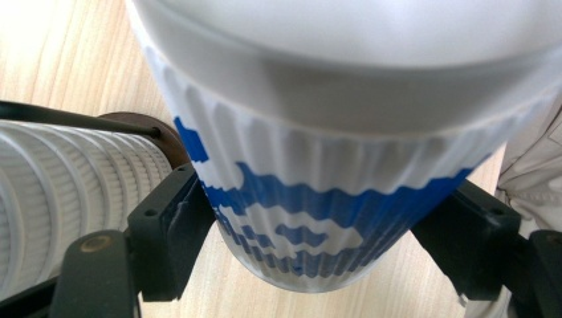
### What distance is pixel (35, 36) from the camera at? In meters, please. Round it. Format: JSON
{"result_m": 0.22}

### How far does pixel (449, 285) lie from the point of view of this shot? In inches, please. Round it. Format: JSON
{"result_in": 9}

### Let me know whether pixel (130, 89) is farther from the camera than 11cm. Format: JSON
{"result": true}

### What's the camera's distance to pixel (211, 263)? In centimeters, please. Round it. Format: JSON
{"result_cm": 22}

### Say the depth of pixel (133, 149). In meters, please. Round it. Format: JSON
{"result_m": 0.18}

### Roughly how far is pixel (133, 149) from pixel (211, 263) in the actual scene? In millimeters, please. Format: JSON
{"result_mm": 106}

